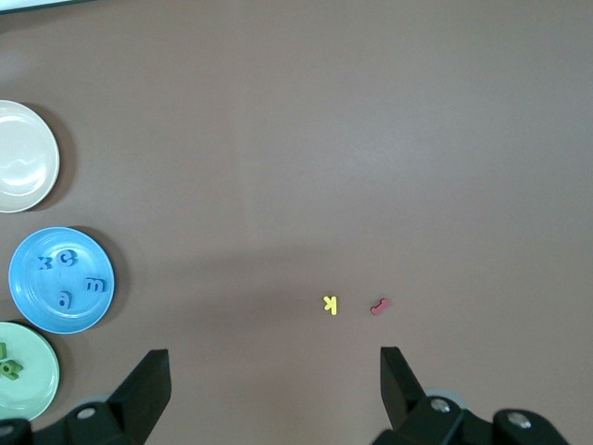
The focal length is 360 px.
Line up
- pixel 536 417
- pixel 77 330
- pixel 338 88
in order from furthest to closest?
pixel 77 330
pixel 338 88
pixel 536 417

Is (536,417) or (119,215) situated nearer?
(536,417)

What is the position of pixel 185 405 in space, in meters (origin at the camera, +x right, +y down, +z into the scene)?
(-0.216, 0.347, 0.681)

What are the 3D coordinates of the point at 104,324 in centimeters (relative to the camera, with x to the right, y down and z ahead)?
(-36.9, 19.2, 67.6)

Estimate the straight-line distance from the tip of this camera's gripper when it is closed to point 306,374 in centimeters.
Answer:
54.2

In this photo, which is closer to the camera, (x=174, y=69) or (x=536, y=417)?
(x=536, y=417)

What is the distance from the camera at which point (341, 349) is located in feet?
2.14

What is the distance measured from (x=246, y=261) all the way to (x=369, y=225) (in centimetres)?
22.9

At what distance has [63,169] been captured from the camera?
0.66m

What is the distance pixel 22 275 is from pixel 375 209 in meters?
0.66

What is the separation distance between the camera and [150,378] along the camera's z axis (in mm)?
129

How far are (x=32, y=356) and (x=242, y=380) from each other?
40.4 centimetres

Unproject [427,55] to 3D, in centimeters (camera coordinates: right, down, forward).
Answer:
(21.7, -28.3, 59.8)

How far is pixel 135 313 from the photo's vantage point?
0.67 metres

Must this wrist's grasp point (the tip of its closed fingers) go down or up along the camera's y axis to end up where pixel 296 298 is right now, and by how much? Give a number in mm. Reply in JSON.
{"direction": "down", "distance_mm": 74}

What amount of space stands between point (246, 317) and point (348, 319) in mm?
185

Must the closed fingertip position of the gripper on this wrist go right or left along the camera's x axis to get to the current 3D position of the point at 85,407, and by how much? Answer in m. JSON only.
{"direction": "left", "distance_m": 0.052}

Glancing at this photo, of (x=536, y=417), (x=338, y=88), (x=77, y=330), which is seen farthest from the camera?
(x=77, y=330)

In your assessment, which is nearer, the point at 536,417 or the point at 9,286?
the point at 536,417

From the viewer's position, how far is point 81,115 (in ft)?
2.11

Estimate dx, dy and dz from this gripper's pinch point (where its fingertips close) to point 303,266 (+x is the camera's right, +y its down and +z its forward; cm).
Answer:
(2.0, 1.6, 47.9)

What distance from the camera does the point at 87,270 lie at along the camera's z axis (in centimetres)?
66.3

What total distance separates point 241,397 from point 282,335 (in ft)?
0.48

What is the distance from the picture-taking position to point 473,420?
0.341 ft

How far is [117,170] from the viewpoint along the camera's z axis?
2.127ft

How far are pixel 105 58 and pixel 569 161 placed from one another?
0.82 meters

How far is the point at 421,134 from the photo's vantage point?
0.61m
